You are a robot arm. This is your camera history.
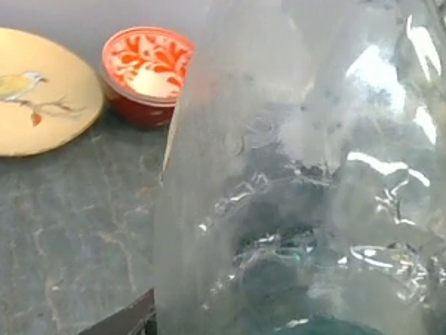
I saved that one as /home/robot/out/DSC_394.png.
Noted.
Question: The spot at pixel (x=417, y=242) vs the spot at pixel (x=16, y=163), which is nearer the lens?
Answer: spot at pixel (x=417, y=242)

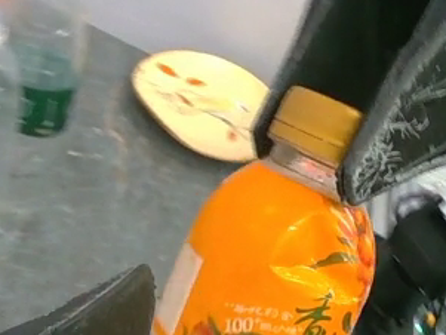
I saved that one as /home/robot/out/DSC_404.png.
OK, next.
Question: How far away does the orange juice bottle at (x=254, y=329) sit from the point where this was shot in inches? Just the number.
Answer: 6.6

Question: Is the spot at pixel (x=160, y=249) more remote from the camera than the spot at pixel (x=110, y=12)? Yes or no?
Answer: no

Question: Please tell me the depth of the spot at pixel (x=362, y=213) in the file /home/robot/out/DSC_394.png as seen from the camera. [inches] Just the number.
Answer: 3.0

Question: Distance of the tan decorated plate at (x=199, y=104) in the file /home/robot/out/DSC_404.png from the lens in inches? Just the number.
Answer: 29.8

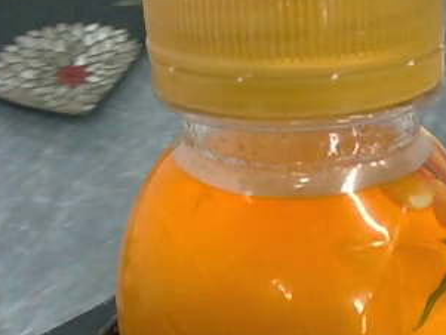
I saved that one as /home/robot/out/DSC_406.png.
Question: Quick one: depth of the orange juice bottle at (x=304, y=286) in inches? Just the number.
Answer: 2.7

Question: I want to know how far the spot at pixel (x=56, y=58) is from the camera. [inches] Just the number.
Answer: 22.5

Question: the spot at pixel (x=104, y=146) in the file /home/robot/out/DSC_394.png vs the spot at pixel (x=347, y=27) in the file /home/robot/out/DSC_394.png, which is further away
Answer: spot at pixel (x=104, y=146) in the file /home/robot/out/DSC_394.png

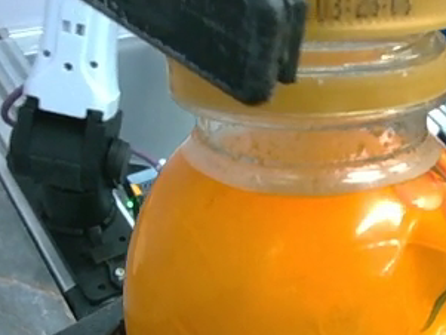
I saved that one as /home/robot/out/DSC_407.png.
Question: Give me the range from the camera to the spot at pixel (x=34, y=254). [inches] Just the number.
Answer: 22.3

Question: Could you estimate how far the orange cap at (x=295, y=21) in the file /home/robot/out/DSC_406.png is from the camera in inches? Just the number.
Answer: 2.4

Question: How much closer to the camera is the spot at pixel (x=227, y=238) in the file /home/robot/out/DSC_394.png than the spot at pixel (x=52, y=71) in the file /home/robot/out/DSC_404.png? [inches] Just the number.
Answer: 17.0

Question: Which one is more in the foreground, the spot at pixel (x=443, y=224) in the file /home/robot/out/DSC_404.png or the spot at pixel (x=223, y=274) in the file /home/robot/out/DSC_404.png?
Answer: spot at pixel (x=223, y=274) in the file /home/robot/out/DSC_404.png

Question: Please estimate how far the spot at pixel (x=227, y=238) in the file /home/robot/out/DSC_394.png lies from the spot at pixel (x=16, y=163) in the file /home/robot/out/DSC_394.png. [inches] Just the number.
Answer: 23.2

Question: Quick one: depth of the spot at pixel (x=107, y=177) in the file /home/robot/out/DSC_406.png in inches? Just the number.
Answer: 20.0

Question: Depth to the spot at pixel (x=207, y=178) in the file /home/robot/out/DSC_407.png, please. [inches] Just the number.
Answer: 3.3

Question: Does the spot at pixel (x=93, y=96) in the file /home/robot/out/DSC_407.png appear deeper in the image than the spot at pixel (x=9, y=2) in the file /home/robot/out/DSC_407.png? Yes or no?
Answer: no

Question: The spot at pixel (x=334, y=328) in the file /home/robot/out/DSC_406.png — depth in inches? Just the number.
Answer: 2.7

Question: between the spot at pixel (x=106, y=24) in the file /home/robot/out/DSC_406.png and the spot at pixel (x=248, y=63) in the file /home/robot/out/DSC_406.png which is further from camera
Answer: spot at pixel (x=106, y=24) in the file /home/robot/out/DSC_406.png

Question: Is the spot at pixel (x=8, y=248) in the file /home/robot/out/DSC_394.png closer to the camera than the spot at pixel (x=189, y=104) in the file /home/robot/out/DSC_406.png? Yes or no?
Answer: no

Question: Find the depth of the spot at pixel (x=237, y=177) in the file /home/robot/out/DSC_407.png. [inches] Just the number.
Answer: 3.2

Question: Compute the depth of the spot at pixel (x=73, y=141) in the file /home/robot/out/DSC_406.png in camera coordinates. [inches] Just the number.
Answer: 20.8

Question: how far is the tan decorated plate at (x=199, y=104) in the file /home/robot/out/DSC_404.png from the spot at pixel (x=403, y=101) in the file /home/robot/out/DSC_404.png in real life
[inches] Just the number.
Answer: 23.6

